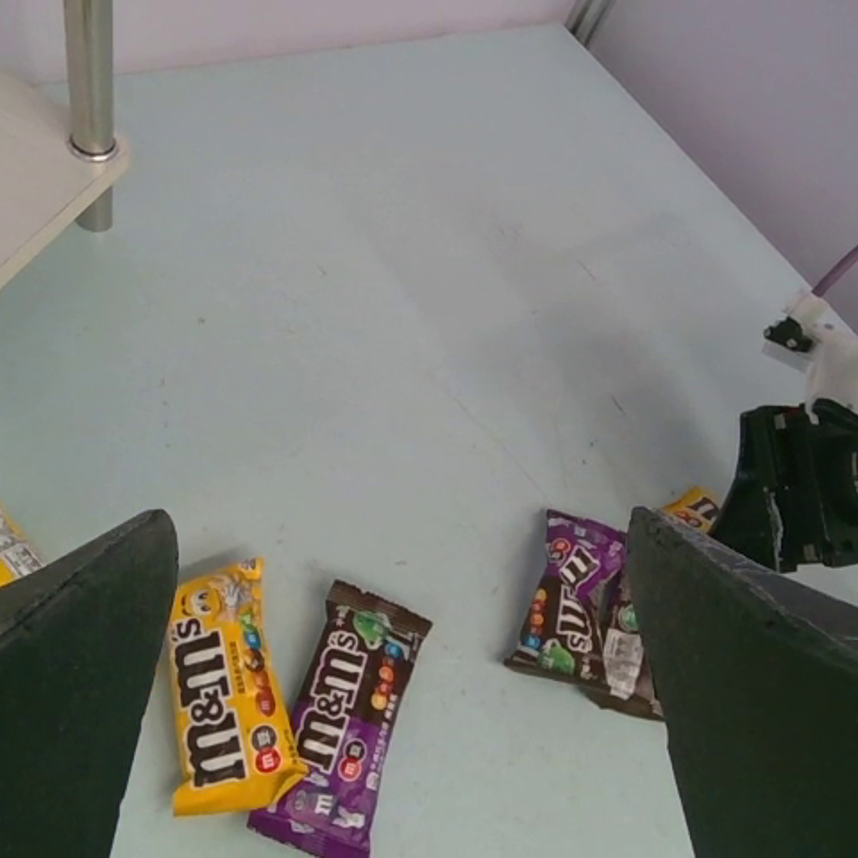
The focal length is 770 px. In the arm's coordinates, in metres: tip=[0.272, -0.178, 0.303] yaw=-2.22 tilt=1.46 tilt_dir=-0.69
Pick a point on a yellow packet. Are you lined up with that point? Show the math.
Yellow packet: pixel (243, 767)
Going straight down, the gripper lands at: (238, 764)
Error right in the picture ≈ 0.003 m
Error up in the picture ≈ -0.002 m
Picture right, in the arm's axes = (cos(yaw), sin(yaw)) = (cos(-2.22), sin(-2.22)) = (-0.605, -0.797)
Picture up, in the arm's axes = (-sin(yaw), cos(yaw)) = (0.797, -0.605)
Move = error right · picture right + error up · picture up = 0.003 · (-0.605, -0.797) + (-0.002) · (0.797, -0.605) = (-0.003, -0.001) m
New position = tip + move = (0.272, -0.178) + (-0.003, -0.001) = (0.269, -0.179) m
Length of the move = √((-0.003)² + (-0.001)²) = 0.003 m
Lined up (within 0.02 m)? 0.003 < 0.02, so yes
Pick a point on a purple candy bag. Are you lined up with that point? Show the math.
Purple candy bag: pixel (317, 821)
Going straight down, the gripper lands at: (238, 764)
Error right in the picture ≈ 0.043 m
Error up in the picture ≈ -0.023 m
Picture right, in the arm's axes = (cos(yaw), sin(yaw)) = (cos(-2.22), sin(-2.22)) = (-0.605, -0.797)
Picture up, in the arm's axes = (-sin(yaw), cos(yaw)) = (0.797, -0.605)
Move = error right · picture right + error up · picture up = 0.043 · (-0.605, -0.797) + (-0.023) · (0.797, -0.605) = (-0.044, -0.020) m
New position = tip + move = (0.272, -0.178) + (-0.044, -0.020) = (0.228, -0.198) m
Length of the move = √((-0.044)² + (-0.020)²) = 0.048 m
Lined up (within 0.02 m)? 0.048 ≥ 0.02, so no
